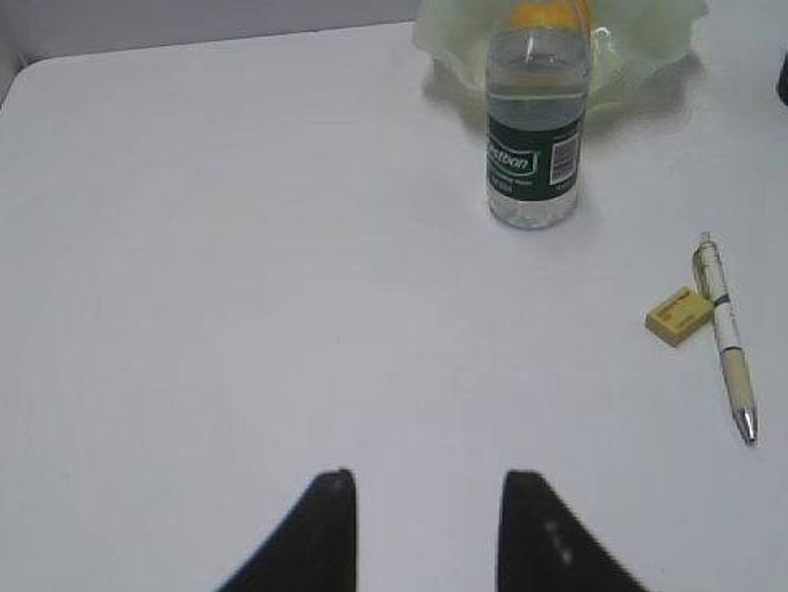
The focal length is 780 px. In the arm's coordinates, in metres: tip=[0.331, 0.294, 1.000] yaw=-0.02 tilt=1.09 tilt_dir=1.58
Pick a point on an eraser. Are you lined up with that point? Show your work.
Eraser: at (678, 316)
Going straight down, the gripper lands: below the image
Gap right in the image ≈ 0.133 m
Gap up in the image ≈ 0.235 m
Image right, in the arm's axes = (cos(yaw), sin(yaw)) = (cos(-0.02), sin(-0.02)) = (1.000, -0.020)
Image up, in the arm's axes = (-sin(yaw), cos(yaw)) = (0.020, 1.000)
Move = gap right * image right + gap up * image up = 0.133 * (1.000, -0.020) + 0.235 * (0.020, 1.000) = (0.138, 0.232) m
New position = tip + move = (0.331, 0.294) + (0.138, 0.232) = (0.469, 0.526) m
Distance to move = sqrt(0.138^2 + 0.232^2) = 0.270 m
Lined up (within 0.02 m)? 0.270 >= 0.02, so no
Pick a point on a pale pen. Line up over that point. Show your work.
Pale pen: at (728, 339)
Going straight down, the gripper lands: below the image
Gap right in the image ≈ 0.160 m
Gap up in the image ≈ 0.224 m
Image right, in the arm's axes = (cos(yaw), sin(yaw)) = (cos(-0.02), sin(-0.02)) = (1.000, -0.020)
Image up, in the arm's axes = (-sin(yaw), cos(yaw)) = (0.020, 1.000)
Move = gap right * image right + gap up * image up = 0.160 * (1.000, -0.020) + 0.224 * (0.020, 1.000) = (0.164, 0.221) m
New position = tip + move = (0.331, 0.294) + (0.164, 0.221) = (0.495, 0.515) m
Distance to move = sqrt(0.164^2 + 0.221^2) = 0.275 m
Already lined up (within 0.02 m)? 0.275 >= 0.02, so no
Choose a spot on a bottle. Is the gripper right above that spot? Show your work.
Bottle: at (536, 115)
Going straight down, the gripper lands: below the image
Gap right in the image ≈ 0.059 m
Gap up in the image ≈ 0.323 m
Image right, in the arm's axes = (cos(yaw), sin(yaw)) = (cos(-0.02), sin(-0.02)) = (1.000, -0.020)
Image up, in the arm's axes = (-sin(yaw), cos(yaw)) = (0.020, 1.000)
Move = gap right * image right + gap up * image up = 0.059 * (1.000, -0.020) + 0.323 * (0.020, 1.000) = (0.065, 0.322) m
New position = tip + move = (0.331, 0.294) + (0.065, 0.322) = (0.396, 0.616) m
Distance to move = sqrt(0.065^2 + 0.322^2) = 0.328 m
Lined up (within 0.02 m)? 0.328 >= 0.02, so no
